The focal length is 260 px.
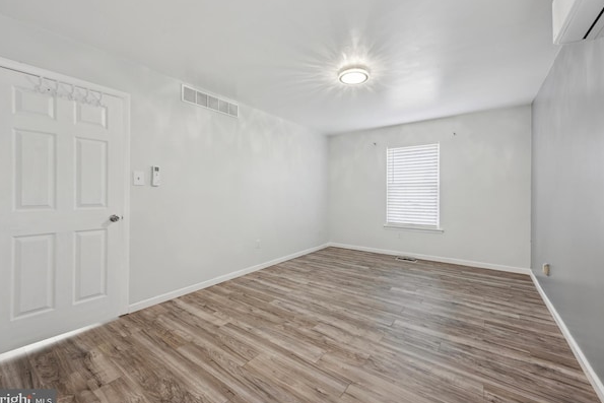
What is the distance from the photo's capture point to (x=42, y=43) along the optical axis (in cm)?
221

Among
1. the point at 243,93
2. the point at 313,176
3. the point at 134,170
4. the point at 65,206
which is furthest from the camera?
the point at 313,176

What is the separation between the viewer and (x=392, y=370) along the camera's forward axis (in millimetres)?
1823

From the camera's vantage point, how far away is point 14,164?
6.82 feet

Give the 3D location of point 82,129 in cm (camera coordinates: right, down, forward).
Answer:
(-199, -66, 239)

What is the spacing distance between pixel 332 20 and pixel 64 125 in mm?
2448

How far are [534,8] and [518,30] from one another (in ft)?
0.94

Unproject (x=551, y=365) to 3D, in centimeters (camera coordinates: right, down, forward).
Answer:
(179, 117, 180)

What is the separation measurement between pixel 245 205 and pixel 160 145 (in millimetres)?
1450

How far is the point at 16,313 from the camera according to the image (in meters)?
2.12

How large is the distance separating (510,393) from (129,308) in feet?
10.8

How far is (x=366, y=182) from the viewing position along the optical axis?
214 inches

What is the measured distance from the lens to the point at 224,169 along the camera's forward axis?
145 inches

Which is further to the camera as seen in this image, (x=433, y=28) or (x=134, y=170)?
(x=134, y=170)

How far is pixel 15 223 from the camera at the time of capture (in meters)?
2.11

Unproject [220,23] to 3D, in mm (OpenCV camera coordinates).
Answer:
(-653, -1442, 2070)

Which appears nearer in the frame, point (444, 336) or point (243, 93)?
point (444, 336)

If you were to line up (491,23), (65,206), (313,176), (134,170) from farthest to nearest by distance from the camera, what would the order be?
1. (313,176)
2. (134,170)
3. (65,206)
4. (491,23)

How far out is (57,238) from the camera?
2299mm

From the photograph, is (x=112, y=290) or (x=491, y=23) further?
(x=112, y=290)

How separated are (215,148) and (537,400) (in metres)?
3.80

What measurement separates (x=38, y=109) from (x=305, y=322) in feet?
9.68

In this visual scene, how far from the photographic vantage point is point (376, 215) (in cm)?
532
